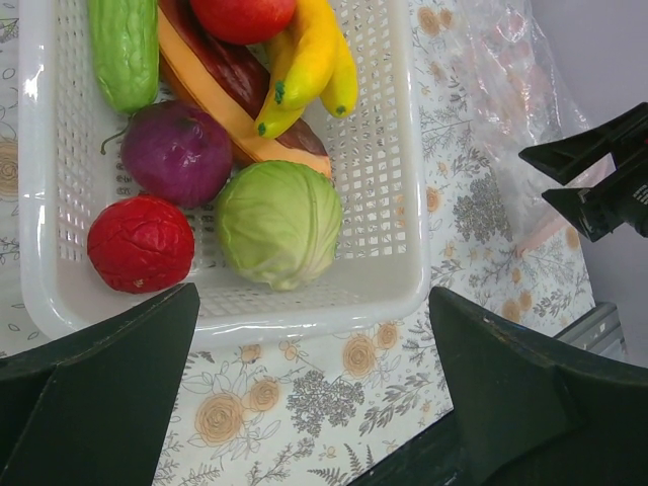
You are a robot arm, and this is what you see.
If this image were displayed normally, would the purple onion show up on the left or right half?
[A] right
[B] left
B
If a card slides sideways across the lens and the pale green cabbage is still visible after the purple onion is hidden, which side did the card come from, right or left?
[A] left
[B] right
A
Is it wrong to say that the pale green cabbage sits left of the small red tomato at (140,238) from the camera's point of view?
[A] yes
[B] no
A
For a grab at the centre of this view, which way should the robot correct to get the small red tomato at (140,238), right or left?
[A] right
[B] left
B
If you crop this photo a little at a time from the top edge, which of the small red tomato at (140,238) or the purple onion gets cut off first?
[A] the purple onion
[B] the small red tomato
A
